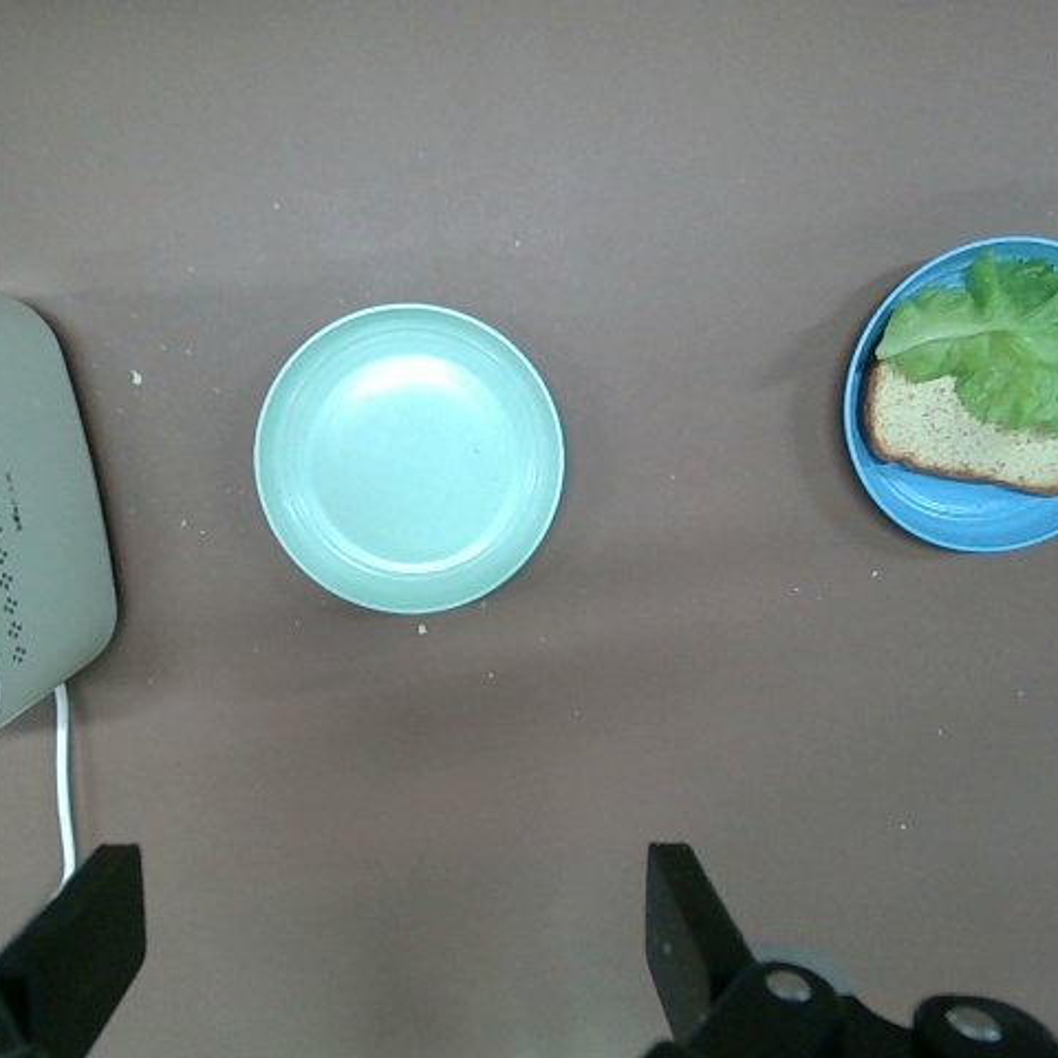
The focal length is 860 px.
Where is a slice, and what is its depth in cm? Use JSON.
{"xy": [918, 424], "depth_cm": 54.5}
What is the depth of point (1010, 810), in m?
0.61
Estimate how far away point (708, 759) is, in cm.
60.5
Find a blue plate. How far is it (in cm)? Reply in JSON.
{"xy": [966, 516], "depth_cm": 56.2}
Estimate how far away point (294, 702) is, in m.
0.60
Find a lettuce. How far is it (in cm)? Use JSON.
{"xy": [1041, 347], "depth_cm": 51.8}
